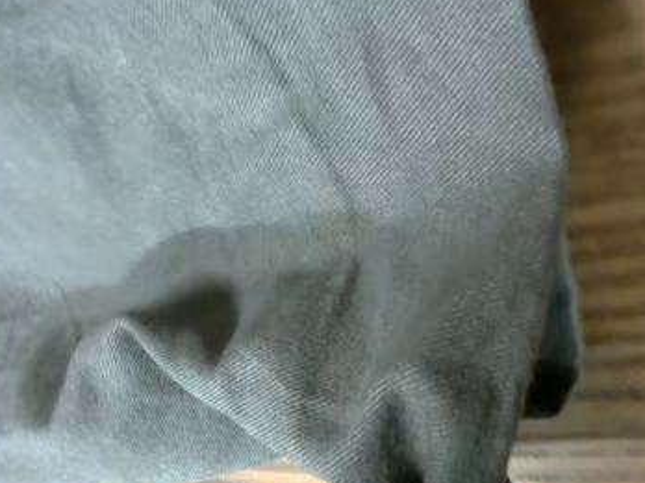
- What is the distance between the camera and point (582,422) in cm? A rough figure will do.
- 8 centimeters
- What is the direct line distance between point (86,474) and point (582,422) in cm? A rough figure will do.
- 13 centimeters
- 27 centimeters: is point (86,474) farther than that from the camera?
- No
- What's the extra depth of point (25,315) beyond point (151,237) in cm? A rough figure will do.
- 4 centimeters
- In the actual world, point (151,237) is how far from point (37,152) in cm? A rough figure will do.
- 3 centimeters
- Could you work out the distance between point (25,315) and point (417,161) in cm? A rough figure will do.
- 13 centimeters
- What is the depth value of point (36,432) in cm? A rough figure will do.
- 17 centimeters
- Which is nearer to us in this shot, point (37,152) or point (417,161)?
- Point (417,161)
